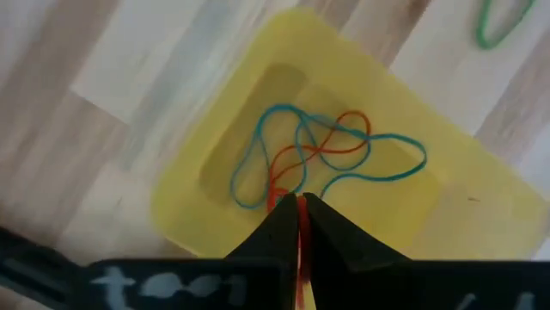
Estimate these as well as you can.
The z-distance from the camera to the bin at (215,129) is 0.19 m.
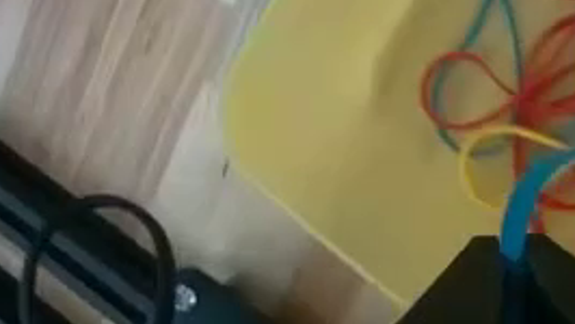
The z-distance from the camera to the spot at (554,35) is 0.20 m.
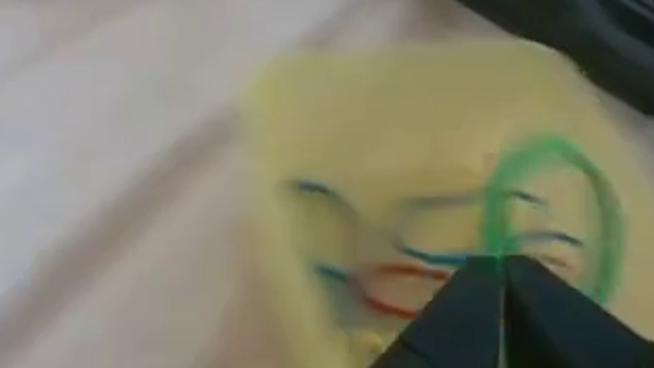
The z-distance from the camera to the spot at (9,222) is 0.24 m.
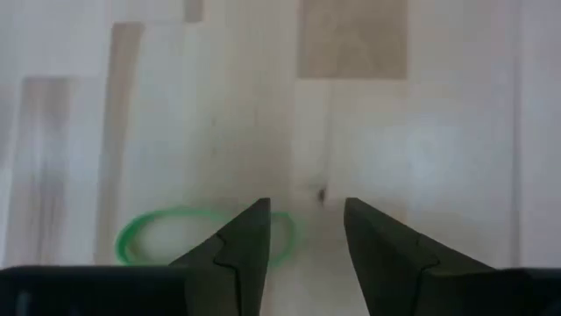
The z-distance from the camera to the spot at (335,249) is 0.12 m.
